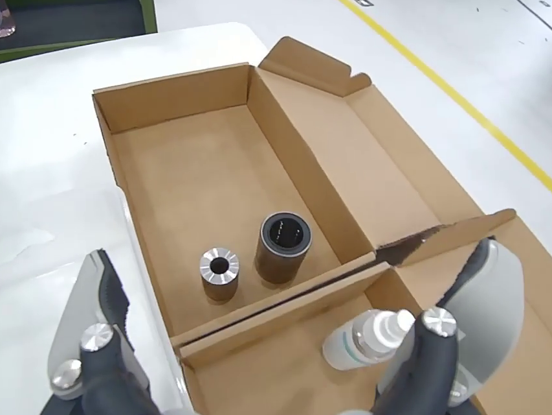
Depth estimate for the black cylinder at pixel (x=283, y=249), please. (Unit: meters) 0.287 m
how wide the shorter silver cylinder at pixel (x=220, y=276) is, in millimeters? 35 mm
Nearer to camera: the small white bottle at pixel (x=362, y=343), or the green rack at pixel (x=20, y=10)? the small white bottle
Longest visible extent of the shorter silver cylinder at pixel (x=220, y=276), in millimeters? 59 mm
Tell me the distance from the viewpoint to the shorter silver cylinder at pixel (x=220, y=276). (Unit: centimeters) 29.1 cm
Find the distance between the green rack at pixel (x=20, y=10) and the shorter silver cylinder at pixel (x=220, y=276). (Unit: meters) 1.108 m
